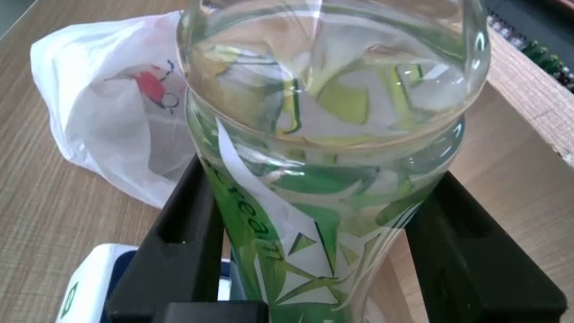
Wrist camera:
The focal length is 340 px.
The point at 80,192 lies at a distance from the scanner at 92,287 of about 4.4 inches.
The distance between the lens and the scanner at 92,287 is 7.4 inches.
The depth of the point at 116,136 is 10.0 inches.
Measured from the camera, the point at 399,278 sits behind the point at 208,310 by 13.3 inches.
